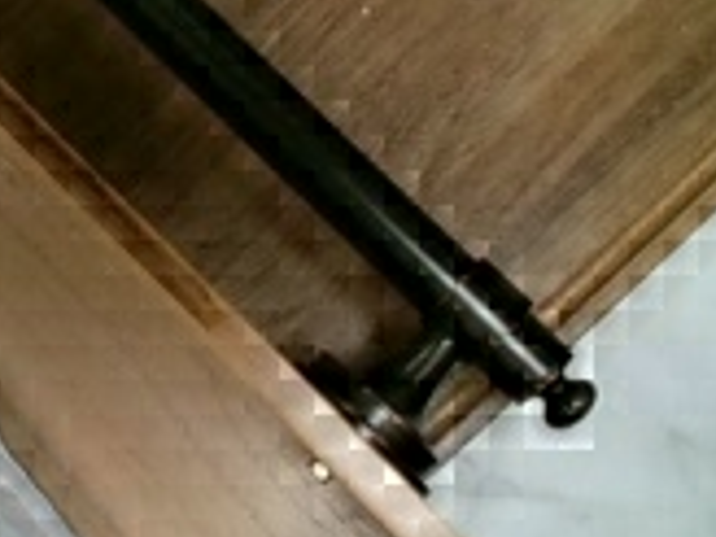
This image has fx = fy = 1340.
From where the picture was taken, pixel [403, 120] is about 0.455m away.
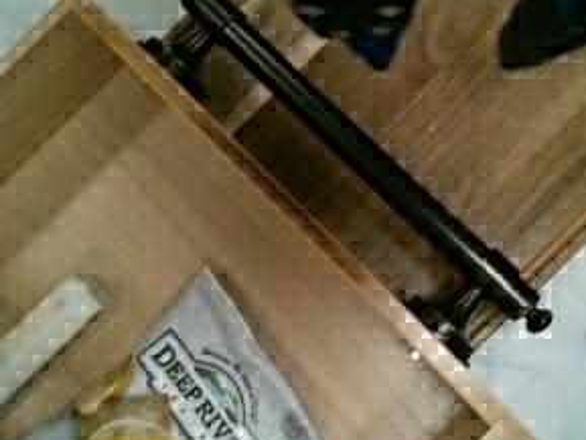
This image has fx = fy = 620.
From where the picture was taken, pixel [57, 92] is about 0.419m away.
